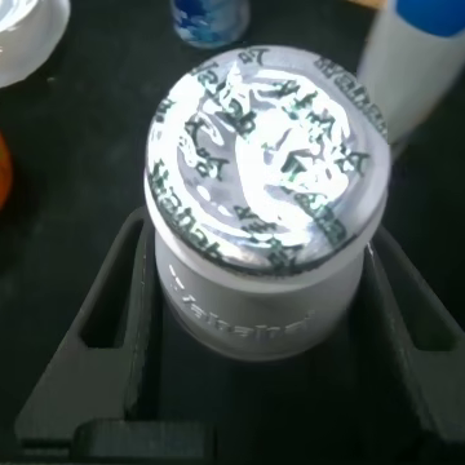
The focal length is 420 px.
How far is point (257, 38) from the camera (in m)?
0.26
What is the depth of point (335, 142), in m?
0.08
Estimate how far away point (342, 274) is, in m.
0.10
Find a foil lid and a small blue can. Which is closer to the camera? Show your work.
Foil lid: pixel (266, 172), depth ~ 8.1 cm
Small blue can: pixel (215, 26), depth ~ 24.4 cm
Compare the depths: 8.1 < 24.4
Answer: foil lid
